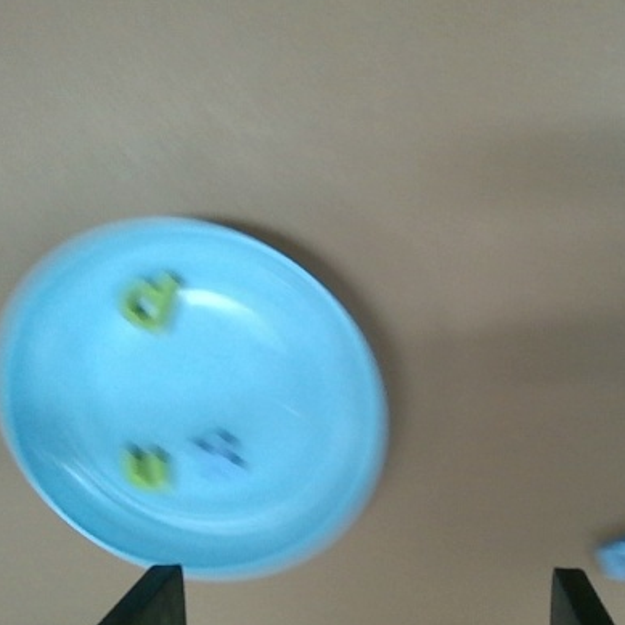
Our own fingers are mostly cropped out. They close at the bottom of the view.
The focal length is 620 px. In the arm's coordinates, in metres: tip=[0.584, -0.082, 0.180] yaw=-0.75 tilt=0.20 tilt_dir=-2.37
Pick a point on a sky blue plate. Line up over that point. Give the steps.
Sky blue plate: at (193, 407)
Where the gripper would land: (390, 382)
Offset right in the image ~ -0.109 m
Offset up in the image ~ -0.012 m
Image right, in the arm's axes = (cos(yaw), sin(yaw)) = (cos(-0.75), sin(-0.75)) = (0.732, -0.682)
Image up, in the arm's axes = (-sin(yaw), cos(yaw)) = (0.682, 0.732)
Move = offset right * image right + offset up * image up = -0.109 * (0.732, -0.682) + (-0.012) * (0.682, 0.732) = (-0.088, 0.066) m
New position = tip + move = (0.584, -0.082) + (-0.088, 0.066) = (0.496, -0.016) m
Length of the move = sqrt((-0.088)**2 + 0.066**2) = 0.110 m
Already lined up (within 0.02 m)? 0.110 >= 0.02, so no
